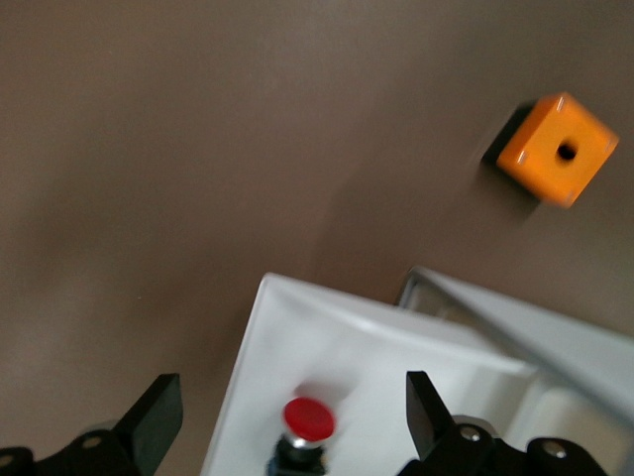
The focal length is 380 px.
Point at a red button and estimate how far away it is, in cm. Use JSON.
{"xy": [309, 418], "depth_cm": 27.7}
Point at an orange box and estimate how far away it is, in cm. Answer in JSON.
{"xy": [560, 146], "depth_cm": 36.9}
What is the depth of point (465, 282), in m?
0.45
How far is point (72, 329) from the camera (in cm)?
42.2
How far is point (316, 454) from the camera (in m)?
0.28
